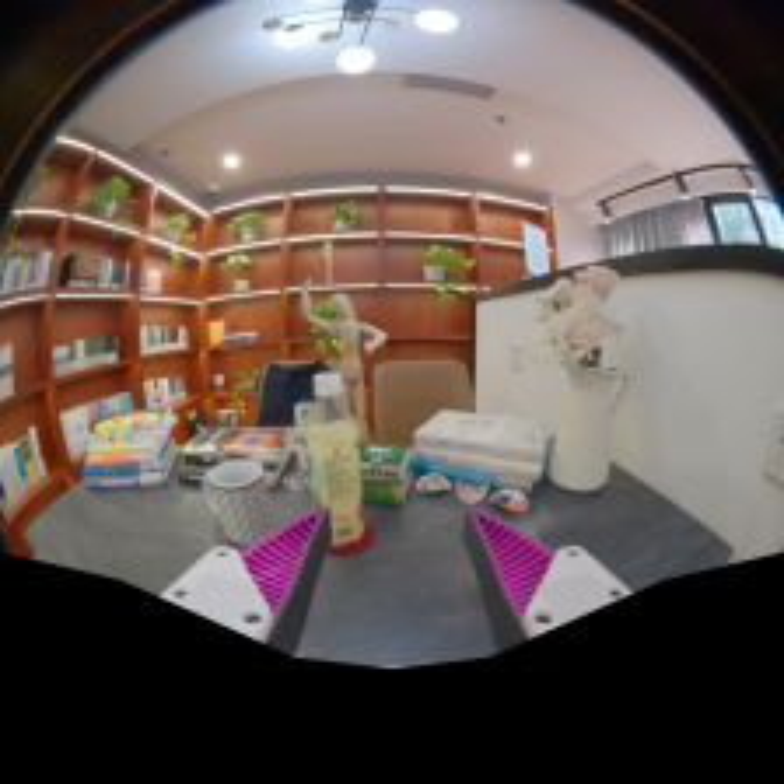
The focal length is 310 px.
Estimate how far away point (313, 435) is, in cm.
32.3
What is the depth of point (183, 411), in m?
2.153
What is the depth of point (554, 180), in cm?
185.3
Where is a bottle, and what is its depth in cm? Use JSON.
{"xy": [330, 432], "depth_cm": 32.7}
